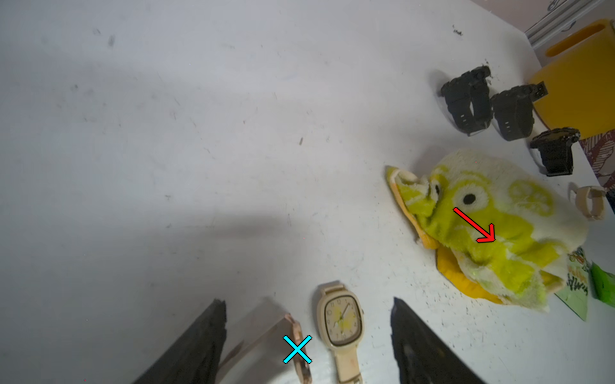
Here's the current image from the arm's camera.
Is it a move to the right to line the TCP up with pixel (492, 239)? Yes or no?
yes
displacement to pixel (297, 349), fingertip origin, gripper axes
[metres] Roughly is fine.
0.00 meters to the left; 0.04 meters down; 0.01 meters forward
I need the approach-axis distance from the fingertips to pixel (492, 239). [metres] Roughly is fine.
0.07 meters
